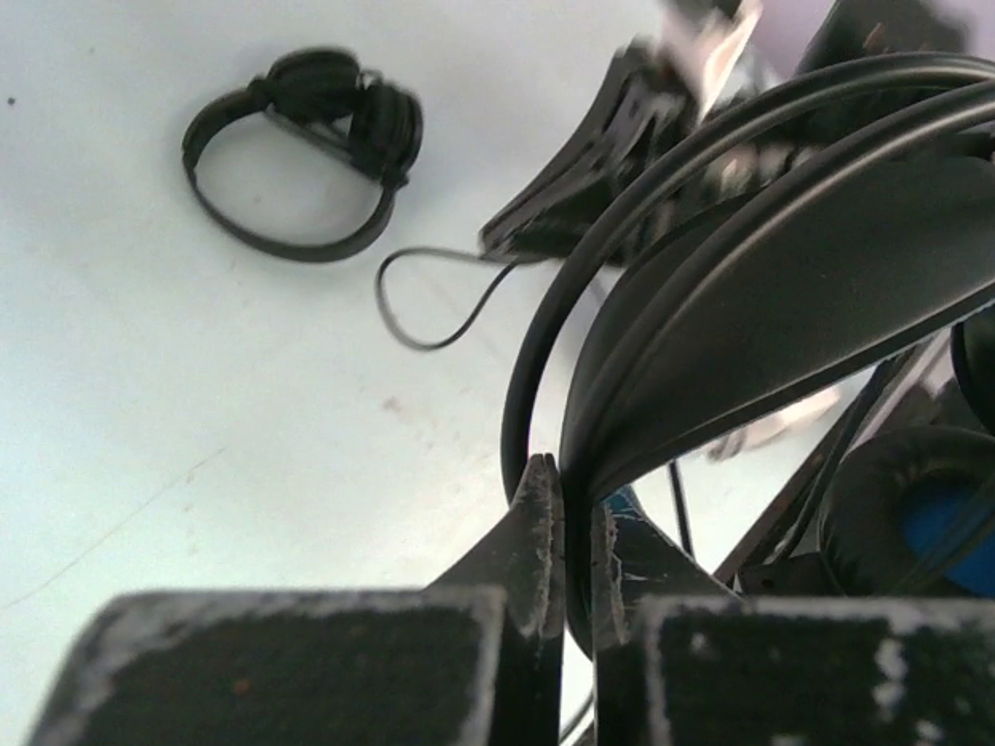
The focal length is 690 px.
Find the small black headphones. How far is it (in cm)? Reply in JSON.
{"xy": [317, 91], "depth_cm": 50.8}
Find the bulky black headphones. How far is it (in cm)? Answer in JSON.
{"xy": [890, 248], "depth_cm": 11.8}
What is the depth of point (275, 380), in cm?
48.2
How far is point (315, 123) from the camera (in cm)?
53.4
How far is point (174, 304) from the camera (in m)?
0.473
